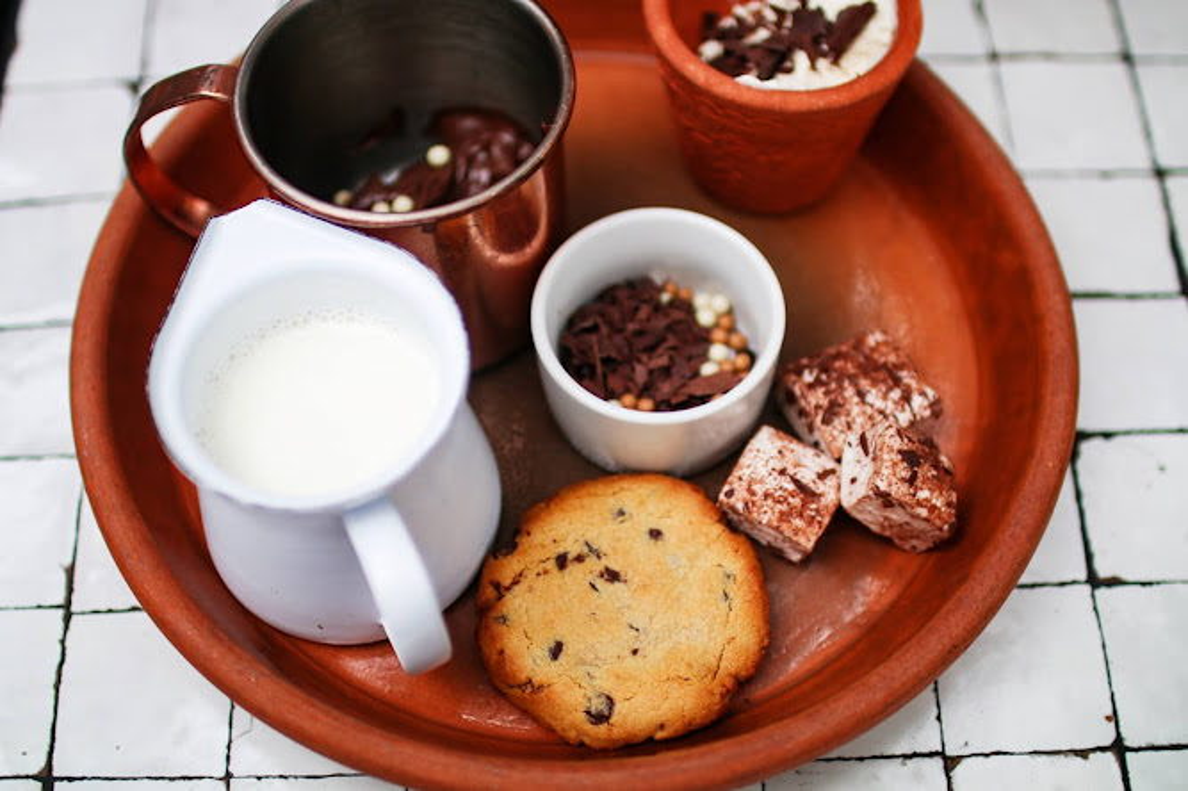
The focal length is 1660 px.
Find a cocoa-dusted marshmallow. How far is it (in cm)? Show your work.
Pixel: (854, 391)
Opposite edges: (779, 401), (923, 382)
Apparent size = √((923 - 779)² + (401 - 382)²) = 145 px
Real size ≈ 4.1 cm
Distance from the camera = focal length · real size / apparent size = 1660 · 4.1 / 145 = 46.9 cm
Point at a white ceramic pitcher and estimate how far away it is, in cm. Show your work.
Pixel: (362, 522)
Opposite edges: (244, 209), (412, 672)
Apparent size = √((412 - 244)² + (672 - 209)²) = 493 px
Real size ≈ 12.2 cm
Distance from the camera = focal length · real size / apparent size = 1660 · 12.2 / 493 = 41.1 cm
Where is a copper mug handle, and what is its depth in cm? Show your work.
Pixel: (148, 166)
Opposite edges: (161, 216), (189, 70)
Apparent size = √((189 - 161)² + (216 - 70)²) = 149 px
Real size ≈ 4.2 cm
Distance from the camera = focal length · real size / apparent size = 1660 · 4.2 / 149 = 46.8 cm
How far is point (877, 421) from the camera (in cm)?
46.7
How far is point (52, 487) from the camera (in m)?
0.509
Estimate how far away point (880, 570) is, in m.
0.466
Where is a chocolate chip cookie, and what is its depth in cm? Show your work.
Pixel: (624, 610)
Opposite edges: (481, 645), (763, 581)
Apparent size = √((763 - 481)² + (645 - 581)²) = 289 px
Real size ≈ 7.7 cm
Distance from the camera = focal length · real size / apparent size = 1660 · 7.7 / 289 = 44.2 cm
